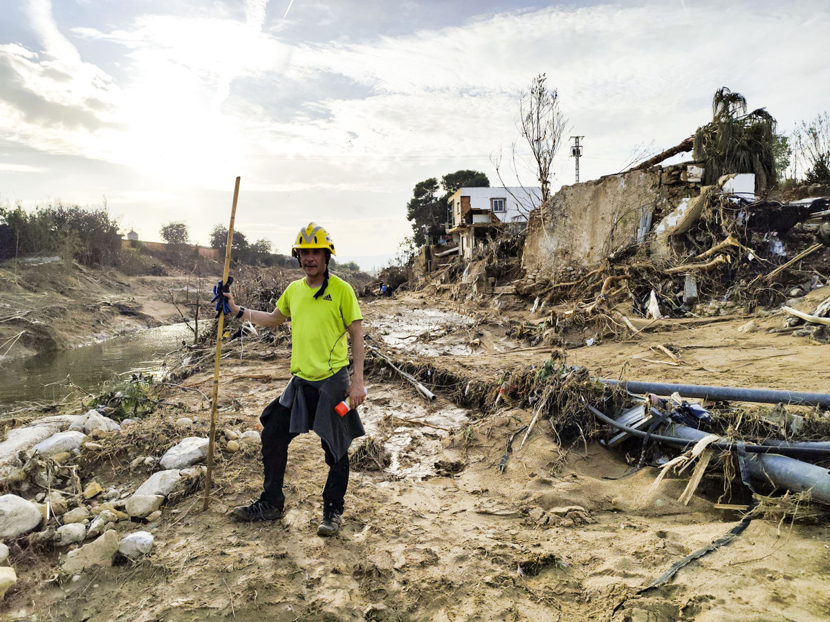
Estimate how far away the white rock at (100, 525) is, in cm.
255.3
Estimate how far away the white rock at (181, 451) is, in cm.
330.1
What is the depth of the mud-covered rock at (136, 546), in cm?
238.7
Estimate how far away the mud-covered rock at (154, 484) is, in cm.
294.3
